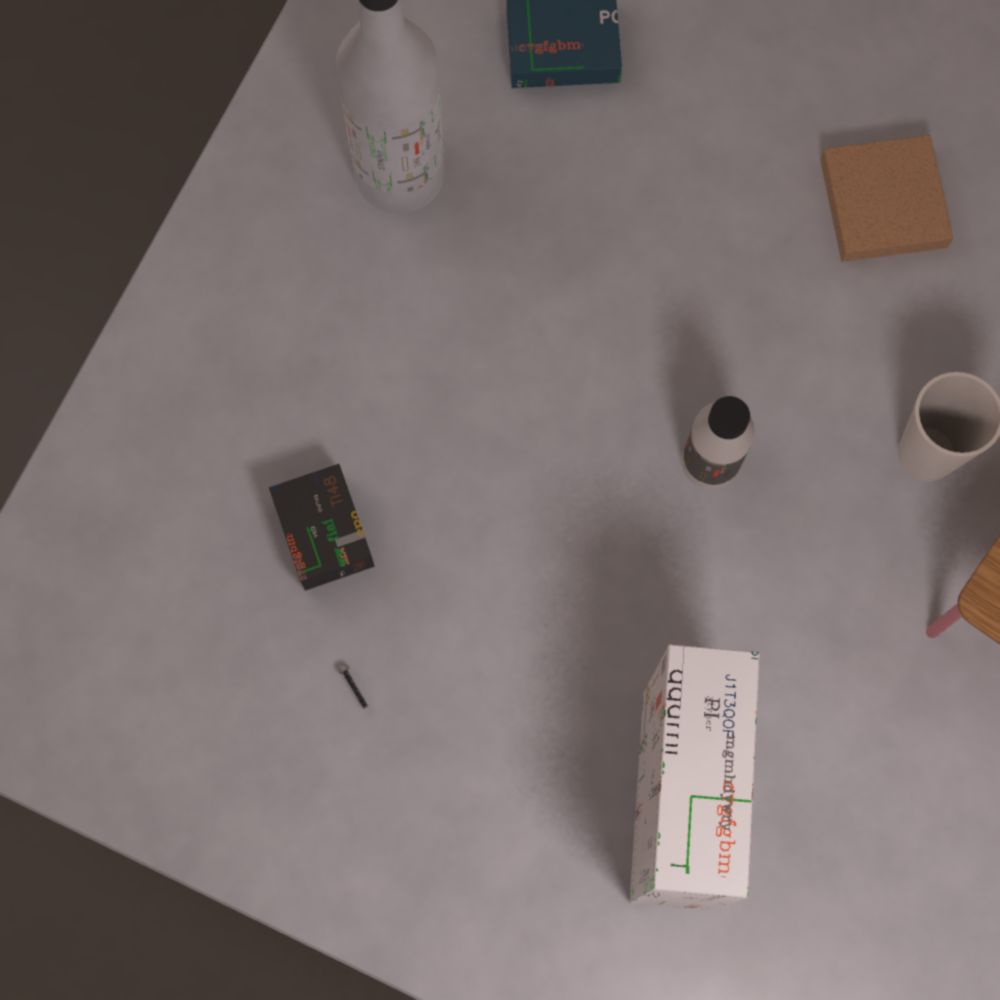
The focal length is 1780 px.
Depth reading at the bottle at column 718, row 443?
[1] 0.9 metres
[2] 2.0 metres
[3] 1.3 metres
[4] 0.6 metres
[3]
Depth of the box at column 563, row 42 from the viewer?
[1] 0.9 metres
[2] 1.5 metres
[2]
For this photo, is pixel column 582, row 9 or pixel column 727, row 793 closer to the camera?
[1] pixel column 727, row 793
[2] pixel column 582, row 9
[1]
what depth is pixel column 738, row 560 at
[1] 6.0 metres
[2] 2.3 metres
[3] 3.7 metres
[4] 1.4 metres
[4]
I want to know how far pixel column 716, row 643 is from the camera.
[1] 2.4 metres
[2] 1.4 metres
[2]
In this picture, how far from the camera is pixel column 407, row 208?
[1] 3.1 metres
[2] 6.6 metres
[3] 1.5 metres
[3]
